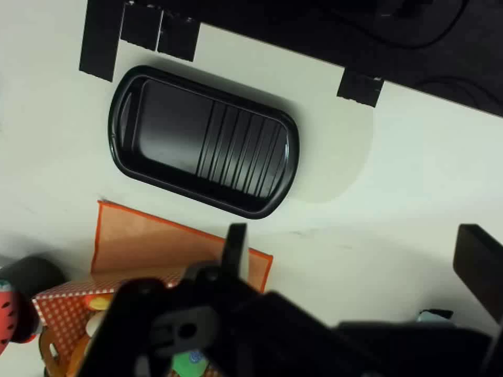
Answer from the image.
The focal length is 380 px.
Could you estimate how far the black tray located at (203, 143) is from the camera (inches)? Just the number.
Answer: 20.6
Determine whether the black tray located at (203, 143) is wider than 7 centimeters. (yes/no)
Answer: Yes.
